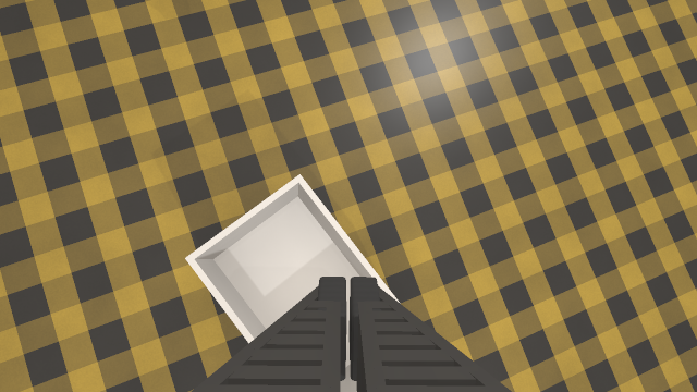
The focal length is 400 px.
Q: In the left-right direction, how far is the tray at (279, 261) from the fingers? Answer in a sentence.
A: The off-center distance of the tray at (279, 261) from the gripper centerline is 35 millimetres left.
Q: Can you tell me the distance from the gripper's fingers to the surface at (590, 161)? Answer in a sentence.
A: The separation between the fingertips and the surface at (590, 161) measures 220 millimetres.
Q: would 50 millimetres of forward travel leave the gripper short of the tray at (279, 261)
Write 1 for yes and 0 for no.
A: 1
